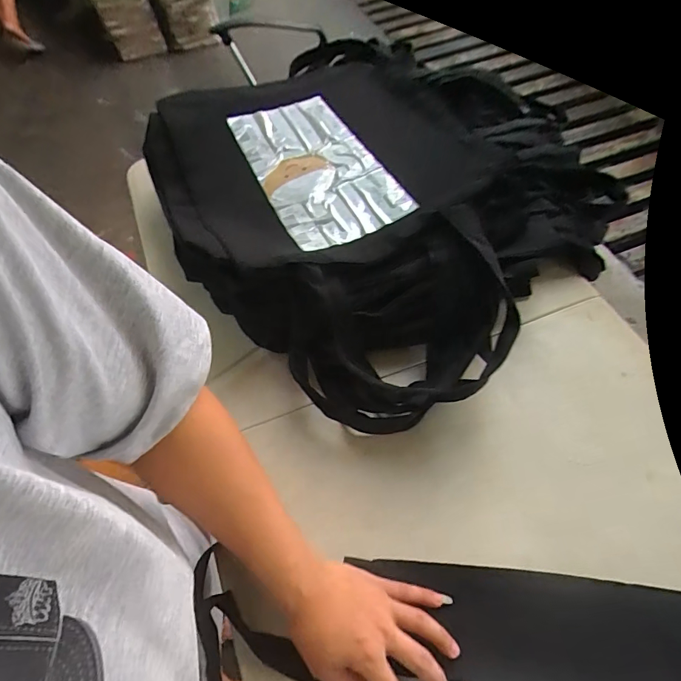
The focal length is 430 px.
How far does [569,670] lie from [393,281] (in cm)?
43.9

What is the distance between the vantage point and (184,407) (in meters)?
0.303

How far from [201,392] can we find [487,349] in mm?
317

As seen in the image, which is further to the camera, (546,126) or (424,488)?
(546,126)

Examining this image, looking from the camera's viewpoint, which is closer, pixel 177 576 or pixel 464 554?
pixel 177 576

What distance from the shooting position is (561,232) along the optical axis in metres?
0.609

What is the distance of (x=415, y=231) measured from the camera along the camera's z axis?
57.9cm

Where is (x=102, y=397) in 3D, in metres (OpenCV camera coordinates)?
(-0.141, 0.034, 0.247)

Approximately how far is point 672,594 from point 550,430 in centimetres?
18.5

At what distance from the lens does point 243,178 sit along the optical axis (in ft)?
2.310

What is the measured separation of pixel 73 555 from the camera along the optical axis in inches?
7.95

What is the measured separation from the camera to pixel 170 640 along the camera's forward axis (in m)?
0.273

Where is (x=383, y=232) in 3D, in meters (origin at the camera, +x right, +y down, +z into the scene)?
(0.060, -0.151, 0.610)

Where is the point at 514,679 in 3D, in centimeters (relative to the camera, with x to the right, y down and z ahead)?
(16.1, 31.5, 39.4)

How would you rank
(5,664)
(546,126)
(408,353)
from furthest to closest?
(546,126) > (408,353) > (5,664)

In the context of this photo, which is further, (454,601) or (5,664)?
(454,601)

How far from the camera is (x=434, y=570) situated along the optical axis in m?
0.441

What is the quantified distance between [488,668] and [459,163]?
2.433ft

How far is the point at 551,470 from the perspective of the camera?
49.5 centimetres

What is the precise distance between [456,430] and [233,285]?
0.328 metres

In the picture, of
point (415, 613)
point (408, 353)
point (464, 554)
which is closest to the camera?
point (415, 613)

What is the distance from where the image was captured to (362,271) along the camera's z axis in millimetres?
567

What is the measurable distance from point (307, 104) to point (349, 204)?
0.914 ft
